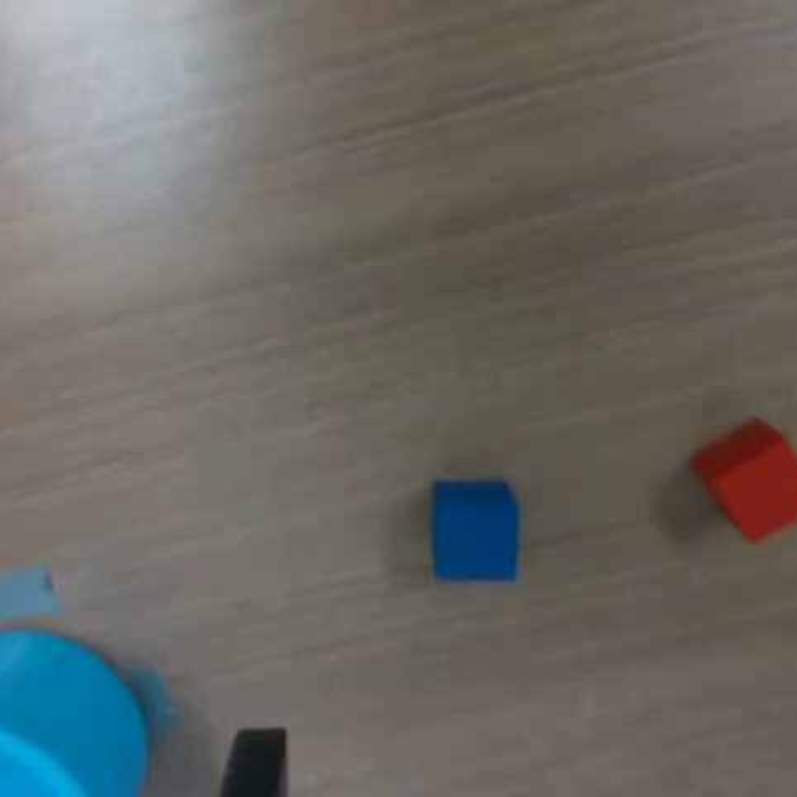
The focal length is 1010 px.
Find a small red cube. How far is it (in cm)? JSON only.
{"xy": [752, 469], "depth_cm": 31.0}
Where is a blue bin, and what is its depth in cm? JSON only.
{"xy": [22, 713], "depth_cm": 29.5}
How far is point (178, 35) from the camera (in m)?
0.31
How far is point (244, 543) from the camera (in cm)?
34.4
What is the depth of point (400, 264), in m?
0.32
